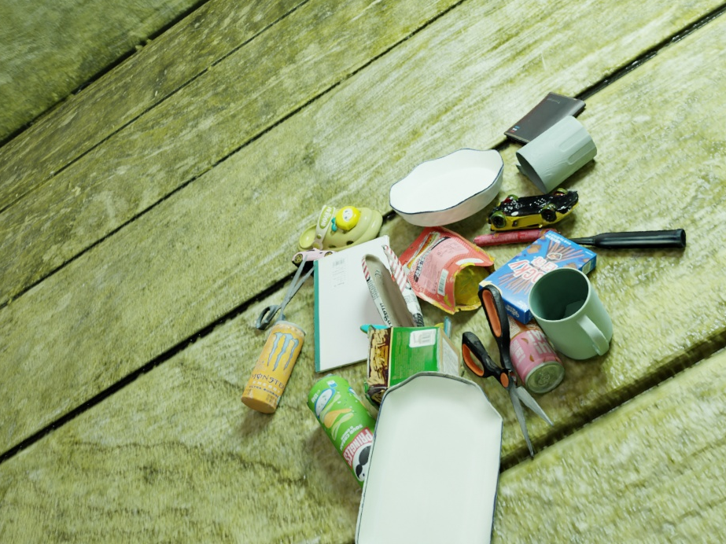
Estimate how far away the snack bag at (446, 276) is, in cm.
114.4
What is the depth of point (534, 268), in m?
0.99
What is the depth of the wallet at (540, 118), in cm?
127.0
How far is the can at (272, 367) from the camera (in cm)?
118.5
